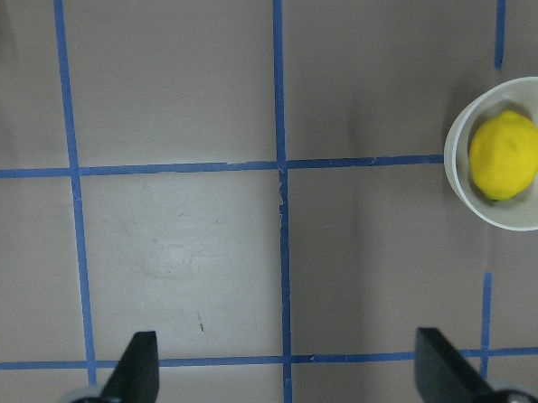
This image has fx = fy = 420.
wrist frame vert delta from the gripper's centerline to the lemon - Up: 2.8 inches.
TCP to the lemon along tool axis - 10.8 inches.
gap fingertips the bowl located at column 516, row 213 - 15.7 inches.
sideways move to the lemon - Right: 9.5 inches.
